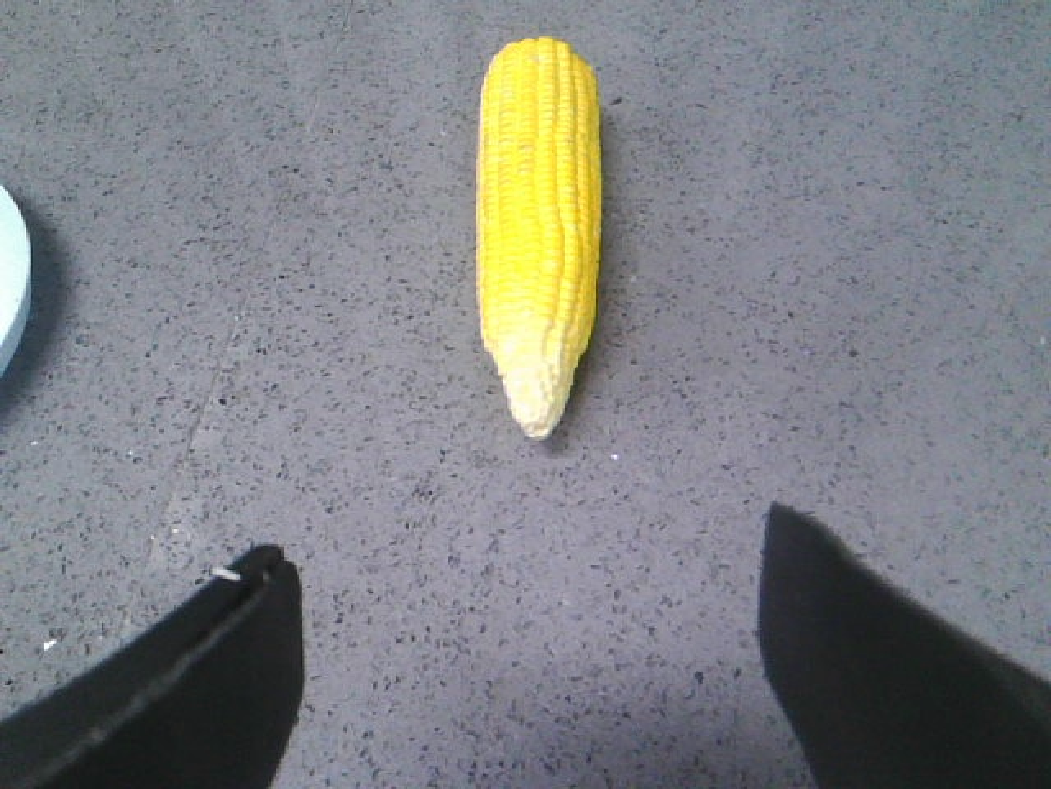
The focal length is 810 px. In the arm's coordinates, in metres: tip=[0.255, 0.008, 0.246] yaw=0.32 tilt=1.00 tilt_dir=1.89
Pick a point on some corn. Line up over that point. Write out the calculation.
Corn: at (537, 127)
Going straight down, the gripper lands at: (548, 783)
Gap right in the image ≈ 0.004 m
Gap up in the image ≈ 0.219 m
Image right, in the arm's axes = (cos(yaw), sin(yaw)) = (cos(0.32), sin(0.32)) = (0.949, 0.315)
Image up, in the arm's axes = (-sin(yaw), cos(yaw)) = (-0.315, 0.949)
Move = gap right × image right + gap up × image up = 0.004 × (0.949, 0.315) + 0.219 × (-0.315, 0.949) = (-0.065, 0.209) m
Goal = tip + move = (0.255, 0.008) + (-0.065, 0.209) = (0.190, 0.217) m
Distance to move = √((-0.065)² + 0.209²) = 0.219 m
Lined up before the move (within 0.02 m)? 0.219 ≥ 0.02, so no
